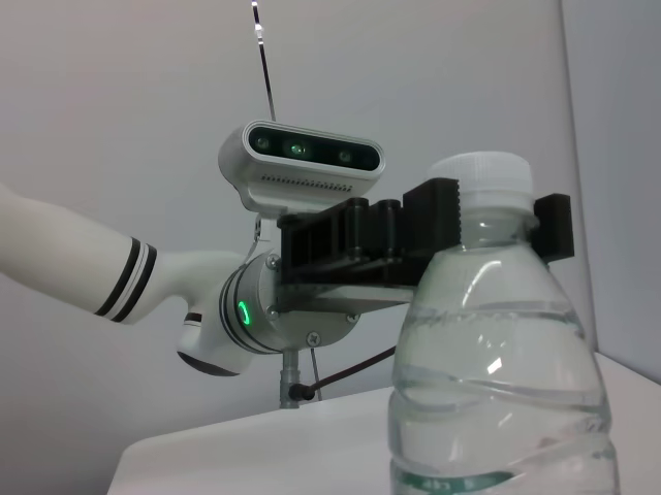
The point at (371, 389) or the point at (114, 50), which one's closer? The point at (114, 50).
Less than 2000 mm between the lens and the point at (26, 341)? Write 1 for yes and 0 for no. 1
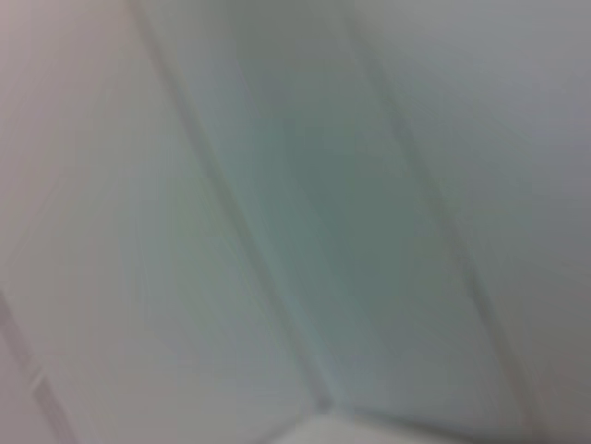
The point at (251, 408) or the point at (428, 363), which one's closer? The point at (428, 363).
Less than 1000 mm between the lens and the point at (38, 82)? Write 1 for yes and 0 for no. 1
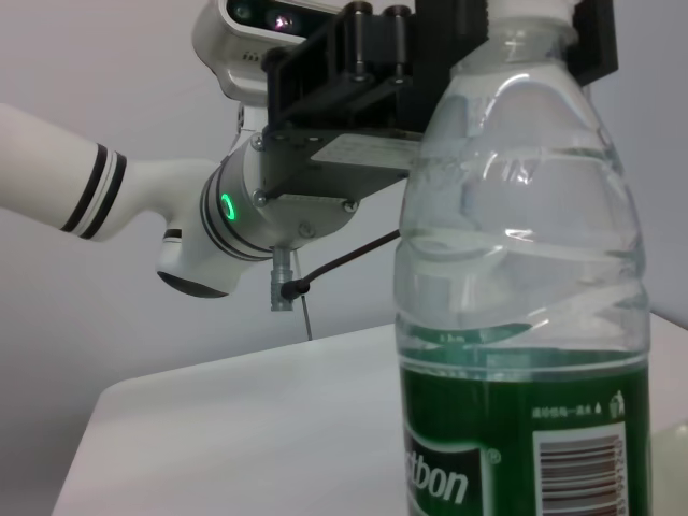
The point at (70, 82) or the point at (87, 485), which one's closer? The point at (87, 485).
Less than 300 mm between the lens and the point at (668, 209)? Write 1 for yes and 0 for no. 0
